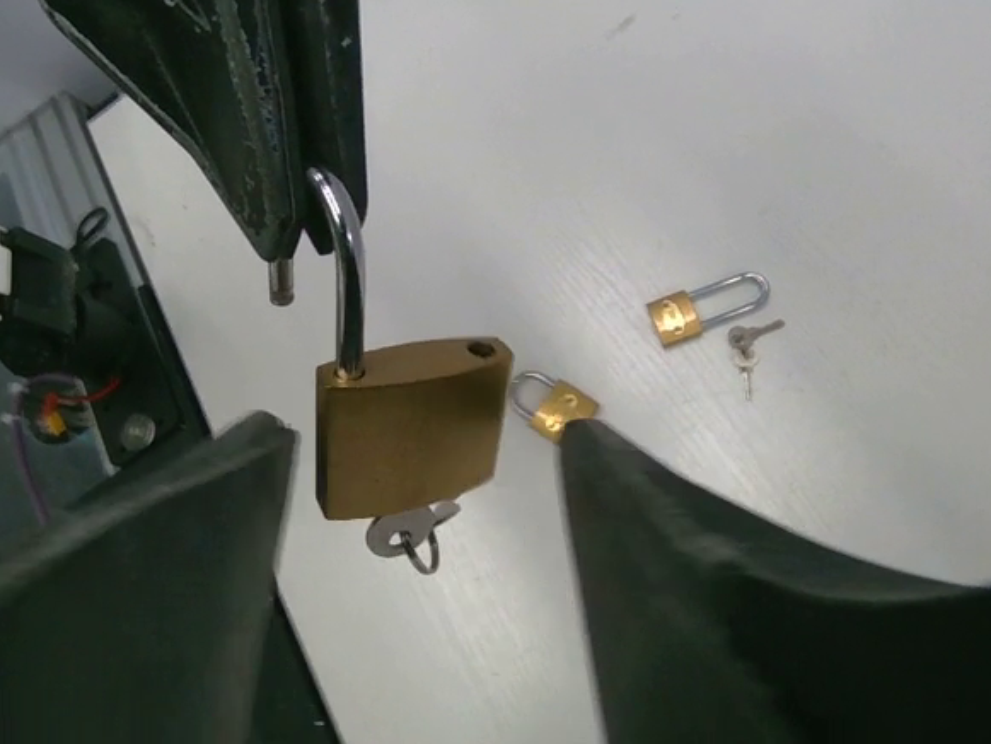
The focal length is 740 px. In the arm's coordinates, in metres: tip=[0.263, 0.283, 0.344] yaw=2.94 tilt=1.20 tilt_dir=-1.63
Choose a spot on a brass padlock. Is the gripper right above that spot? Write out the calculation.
Brass padlock: pixel (410, 398)
Where the gripper would land: (425, 420)
Error right in the picture ≈ 0.003 m
Error up in the picture ≈ 0.001 m
Picture right, in the arm's axes = (cos(yaw), sin(yaw)) = (cos(2.94), sin(2.94)) = (-0.980, 0.200)
Picture up, in the arm's axes = (-sin(yaw), cos(yaw)) = (-0.200, -0.980)
Move = error right * picture right + error up * picture up = 0.003 * (-0.980, 0.200) + 0.001 * (-0.200, -0.980) = (-0.003, 0.000) m
New position = tip + move = (0.263, 0.283) + (-0.003, 0.000) = (0.260, 0.283) m
Length of the move = sqrt((-0.003)^2 + 0.000^2) = 0.003 m
Lined up (within 0.02 m)? 0.003 < 0.02, so yes
